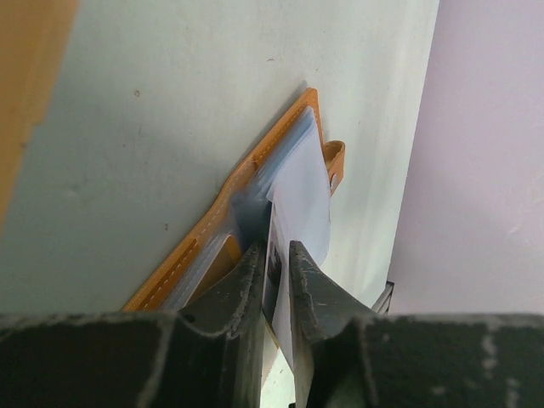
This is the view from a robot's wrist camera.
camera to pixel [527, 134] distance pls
52.3 centimetres
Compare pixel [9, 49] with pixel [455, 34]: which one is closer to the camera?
pixel [9, 49]
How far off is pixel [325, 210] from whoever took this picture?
20.5 centimetres
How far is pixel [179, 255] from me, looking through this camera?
11.8 centimetres
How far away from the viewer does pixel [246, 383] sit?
6.9 centimetres
